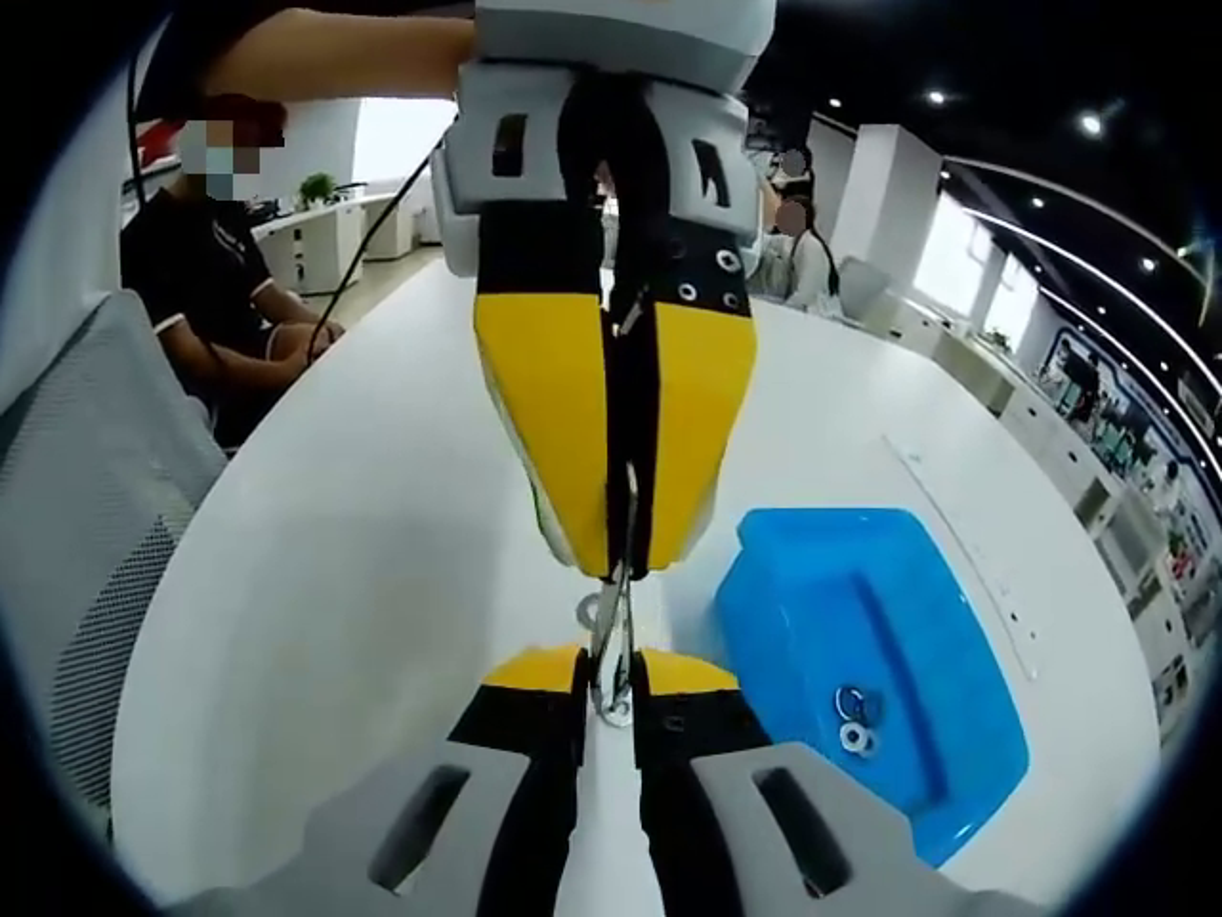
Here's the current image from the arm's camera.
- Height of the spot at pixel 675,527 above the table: 0.109 m
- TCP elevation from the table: 0.033 m
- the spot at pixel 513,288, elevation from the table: 0.139 m
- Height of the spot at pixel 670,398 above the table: 0.126 m
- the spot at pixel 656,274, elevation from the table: 0.143 m
